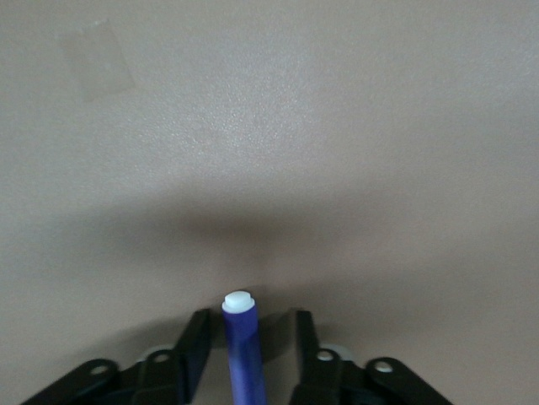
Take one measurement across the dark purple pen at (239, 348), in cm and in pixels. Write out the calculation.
True span ≈ 1.4 cm
Edge pixels: (227, 350), (259, 347)
Span in pixels = sqrt((259 - 227)^2 + (350 - 347)^2) = 32 px
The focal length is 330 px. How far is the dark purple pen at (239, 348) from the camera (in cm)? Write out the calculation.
Depth = focal length * true span / span in pixels = 330 * 1.4 / 32 = 14.4 cm
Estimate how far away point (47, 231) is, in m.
0.14
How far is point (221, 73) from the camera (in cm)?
14.0
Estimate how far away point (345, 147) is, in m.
0.15
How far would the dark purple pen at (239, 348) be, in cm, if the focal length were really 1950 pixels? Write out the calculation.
Depth = focal length * true span / span in pixels = 1950 * 1.4 / 32 = 85.3 cm
